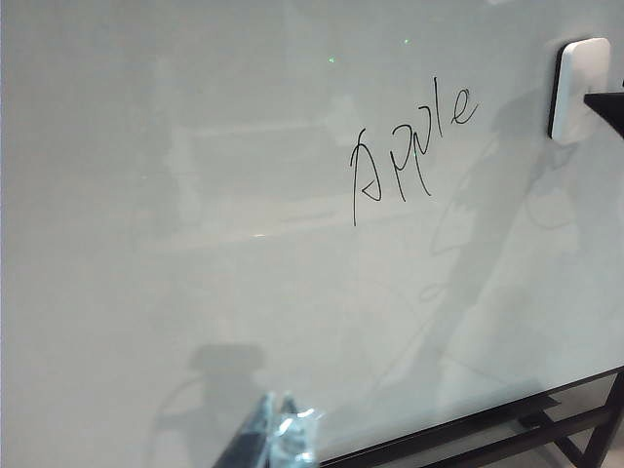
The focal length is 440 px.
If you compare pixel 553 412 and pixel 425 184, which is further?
pixel 553 412

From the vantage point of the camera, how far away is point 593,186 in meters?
0.626

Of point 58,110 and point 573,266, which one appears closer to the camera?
point 58,110

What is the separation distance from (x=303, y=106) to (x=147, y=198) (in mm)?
180

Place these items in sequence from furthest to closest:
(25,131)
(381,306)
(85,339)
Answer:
(381,306), (85,339), (25,131)

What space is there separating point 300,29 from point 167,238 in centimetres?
24.5

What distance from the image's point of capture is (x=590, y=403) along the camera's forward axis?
79.5 centimetres

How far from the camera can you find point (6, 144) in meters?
0.379

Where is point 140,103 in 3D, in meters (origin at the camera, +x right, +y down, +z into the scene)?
(-0.162, -0.119, 0.401)

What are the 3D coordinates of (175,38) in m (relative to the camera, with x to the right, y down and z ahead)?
(-0.127, -0.172, 0.390)

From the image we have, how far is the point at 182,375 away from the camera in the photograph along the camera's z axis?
1.721 ft

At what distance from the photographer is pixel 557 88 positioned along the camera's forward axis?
21.43 inches

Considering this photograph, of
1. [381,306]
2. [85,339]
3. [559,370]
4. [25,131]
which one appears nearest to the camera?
[25,131]

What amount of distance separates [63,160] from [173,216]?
0.107 metres

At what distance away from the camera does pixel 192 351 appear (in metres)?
0.517

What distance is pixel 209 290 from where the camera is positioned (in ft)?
1.622

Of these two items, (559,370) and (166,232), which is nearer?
(166,232)

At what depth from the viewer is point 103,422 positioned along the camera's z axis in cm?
51.2

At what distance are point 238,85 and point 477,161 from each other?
304 mm

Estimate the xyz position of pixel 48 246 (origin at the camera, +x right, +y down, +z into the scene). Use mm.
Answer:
(-258, 10, 422)

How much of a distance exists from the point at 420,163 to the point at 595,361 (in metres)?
0.554

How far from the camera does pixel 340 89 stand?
45.6cm

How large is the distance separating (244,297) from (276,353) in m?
0.095
